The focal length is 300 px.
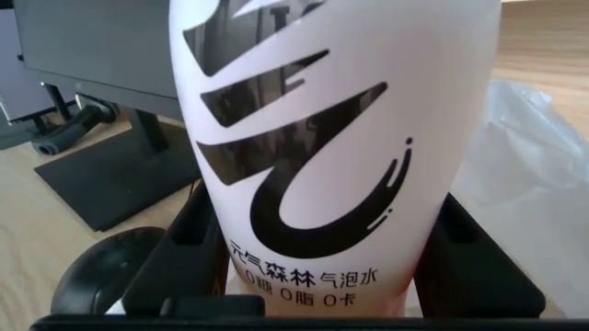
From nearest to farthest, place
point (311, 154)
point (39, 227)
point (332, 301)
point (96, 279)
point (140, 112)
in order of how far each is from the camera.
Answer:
point (311, 154) < point (332, 301) < point (96, 279) < point (39, 227) < point (140, 112)

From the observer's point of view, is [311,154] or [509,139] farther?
[509,139]

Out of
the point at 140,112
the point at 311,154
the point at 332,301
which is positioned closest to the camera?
the point at 311,154

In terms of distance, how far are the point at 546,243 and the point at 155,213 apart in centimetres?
30.9

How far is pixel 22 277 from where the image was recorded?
253 millimetres

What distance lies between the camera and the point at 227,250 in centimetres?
9.0

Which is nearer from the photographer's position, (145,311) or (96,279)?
(145,311)

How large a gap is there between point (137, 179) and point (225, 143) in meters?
0.340

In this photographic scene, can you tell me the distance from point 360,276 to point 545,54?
12.74 inches

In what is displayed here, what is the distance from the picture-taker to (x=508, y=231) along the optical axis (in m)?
0.161

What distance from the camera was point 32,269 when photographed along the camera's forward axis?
0.260 m

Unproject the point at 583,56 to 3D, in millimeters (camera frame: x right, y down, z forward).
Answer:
(256, -96, 263)

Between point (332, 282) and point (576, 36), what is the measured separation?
0.331 metres

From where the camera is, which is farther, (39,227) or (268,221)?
(39,227)

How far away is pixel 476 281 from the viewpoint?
6.9 cm

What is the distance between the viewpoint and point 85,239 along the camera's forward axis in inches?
11.29

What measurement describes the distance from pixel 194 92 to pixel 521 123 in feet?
0.449

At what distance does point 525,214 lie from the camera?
0.148 m

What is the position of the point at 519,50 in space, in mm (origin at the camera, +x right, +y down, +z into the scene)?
(217, -110, 285)

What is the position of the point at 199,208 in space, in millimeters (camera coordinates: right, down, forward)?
(-28, 13, 92)

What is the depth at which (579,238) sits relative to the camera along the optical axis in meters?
0.133

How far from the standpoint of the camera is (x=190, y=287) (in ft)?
0.221
